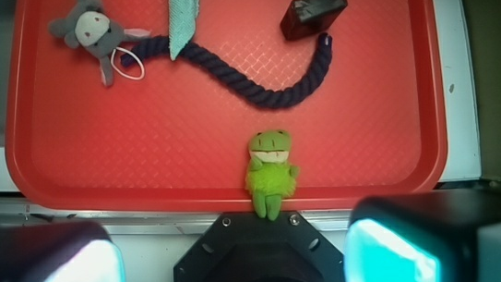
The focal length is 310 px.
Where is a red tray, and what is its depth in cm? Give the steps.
Pixel: (399, 162)
Opposite edges: (12, 62), (437, 51)
Size in the image = √((437 - 12)² + (62 - 51)²) = 425 px
Actual size ≈ 40.2 cm
Distance = focal length · actual size / size in the image = 310 · 40.2 / 425 = 29.3 cm
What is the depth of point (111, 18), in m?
0.29
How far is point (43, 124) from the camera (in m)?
0.28
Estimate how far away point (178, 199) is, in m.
0.27
